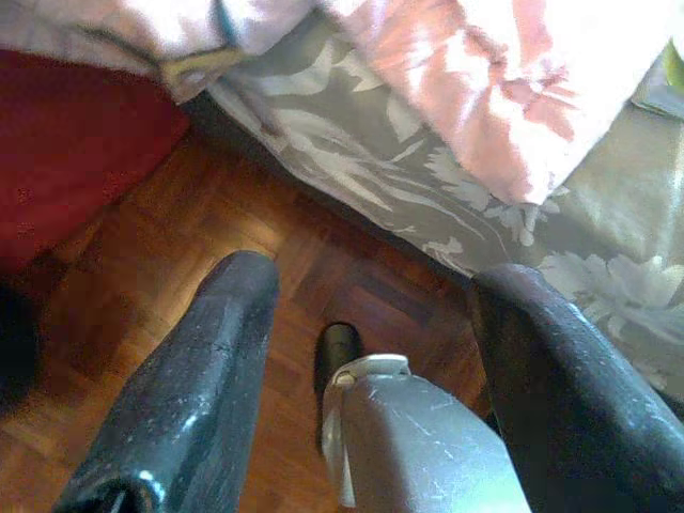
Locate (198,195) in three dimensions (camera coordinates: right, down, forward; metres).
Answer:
(-0.219, -0.092, 0.651)

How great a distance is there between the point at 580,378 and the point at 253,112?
385 millimetres

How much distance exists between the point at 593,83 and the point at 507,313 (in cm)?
20.5

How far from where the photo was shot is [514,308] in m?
0.08

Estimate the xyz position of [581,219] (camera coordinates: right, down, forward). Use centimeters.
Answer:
(15.7, -2.4, 28.1)

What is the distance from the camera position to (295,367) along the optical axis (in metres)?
0.65

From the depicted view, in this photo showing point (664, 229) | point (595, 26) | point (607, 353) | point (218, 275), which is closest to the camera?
point (607, 353)

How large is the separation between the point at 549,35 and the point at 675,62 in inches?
2.83

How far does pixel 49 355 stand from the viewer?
629mm

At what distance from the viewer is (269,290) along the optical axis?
91 millimetres

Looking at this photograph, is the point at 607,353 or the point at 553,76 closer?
the point at 607,353

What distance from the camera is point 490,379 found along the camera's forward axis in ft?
0.31

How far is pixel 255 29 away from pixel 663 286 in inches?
12.60

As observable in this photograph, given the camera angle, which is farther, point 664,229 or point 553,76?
point 664,229

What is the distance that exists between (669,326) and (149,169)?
2.134 feet

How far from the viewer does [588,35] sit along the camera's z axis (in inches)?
8.78

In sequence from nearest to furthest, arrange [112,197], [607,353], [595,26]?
[607,353]
[595,26]
[112,197]

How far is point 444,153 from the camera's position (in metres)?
0.29

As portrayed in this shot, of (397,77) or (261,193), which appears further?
(261,193)

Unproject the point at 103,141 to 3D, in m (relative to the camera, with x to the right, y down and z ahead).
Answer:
(-0.300, -0.143, 0.535)

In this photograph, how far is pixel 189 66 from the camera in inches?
9.80

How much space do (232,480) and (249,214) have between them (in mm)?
610

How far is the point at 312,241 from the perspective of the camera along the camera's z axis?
0.65 m
